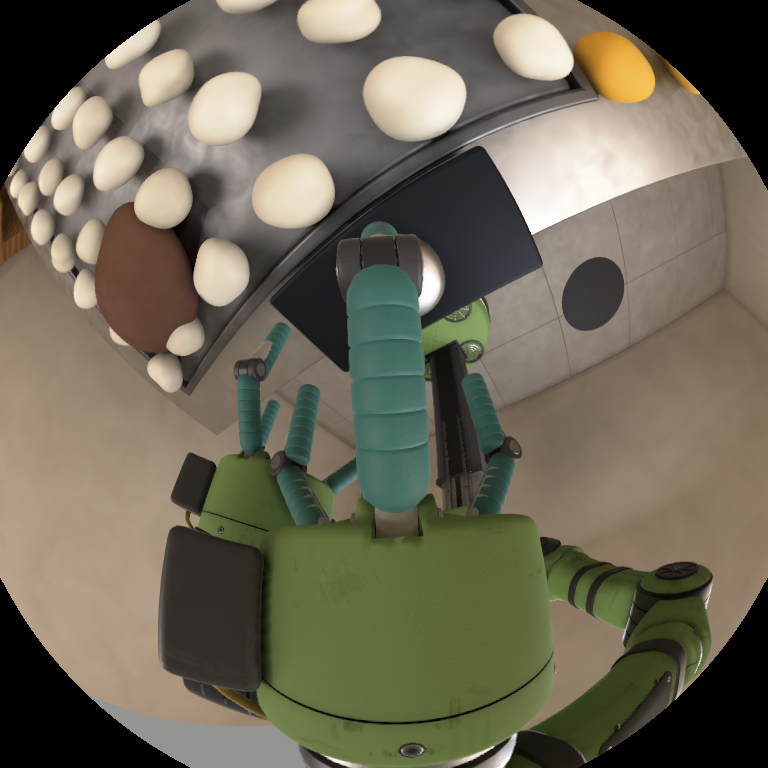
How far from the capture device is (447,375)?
3.403 feet

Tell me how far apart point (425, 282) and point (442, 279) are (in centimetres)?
2.4

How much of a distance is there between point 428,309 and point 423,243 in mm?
82

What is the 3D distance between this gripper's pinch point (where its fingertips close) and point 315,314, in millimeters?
264

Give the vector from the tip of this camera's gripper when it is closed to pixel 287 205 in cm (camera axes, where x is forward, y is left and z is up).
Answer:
(10.1, 11.2, 18.5)

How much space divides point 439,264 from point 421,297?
4.5 cm

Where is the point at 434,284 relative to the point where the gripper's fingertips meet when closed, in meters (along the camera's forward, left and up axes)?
(0.148, -0.056, 0.096)

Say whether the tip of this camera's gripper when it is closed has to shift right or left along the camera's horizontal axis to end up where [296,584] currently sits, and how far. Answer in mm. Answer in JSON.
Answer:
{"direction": "left", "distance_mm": 18}

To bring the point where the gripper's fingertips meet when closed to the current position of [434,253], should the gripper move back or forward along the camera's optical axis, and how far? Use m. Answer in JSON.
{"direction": "forward", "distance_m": 0.134}

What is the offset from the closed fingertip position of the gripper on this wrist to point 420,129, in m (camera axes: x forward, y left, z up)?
(0.039, -0.035, 0.239)

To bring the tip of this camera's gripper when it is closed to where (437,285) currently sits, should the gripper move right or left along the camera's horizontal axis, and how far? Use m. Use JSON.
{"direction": "right", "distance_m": 0.060}

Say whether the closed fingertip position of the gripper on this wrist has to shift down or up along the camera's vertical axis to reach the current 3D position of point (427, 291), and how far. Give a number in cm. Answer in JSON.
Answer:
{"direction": "up", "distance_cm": 8.9}

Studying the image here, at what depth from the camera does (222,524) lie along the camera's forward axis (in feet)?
0.325

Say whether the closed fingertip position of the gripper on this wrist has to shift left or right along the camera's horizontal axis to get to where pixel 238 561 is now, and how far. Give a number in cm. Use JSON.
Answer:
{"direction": "left", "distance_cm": 3.1}

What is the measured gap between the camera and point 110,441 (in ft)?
2.424

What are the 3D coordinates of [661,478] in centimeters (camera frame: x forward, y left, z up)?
(73.0, -146.9, -50.0)

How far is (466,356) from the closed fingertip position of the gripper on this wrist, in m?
1.128

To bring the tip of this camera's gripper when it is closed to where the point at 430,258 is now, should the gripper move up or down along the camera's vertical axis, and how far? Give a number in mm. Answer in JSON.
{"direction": "up", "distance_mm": 121}

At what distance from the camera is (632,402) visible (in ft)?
3.546

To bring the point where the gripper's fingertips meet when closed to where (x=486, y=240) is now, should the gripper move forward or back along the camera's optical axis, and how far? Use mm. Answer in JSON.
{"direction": "forward", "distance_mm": 134}
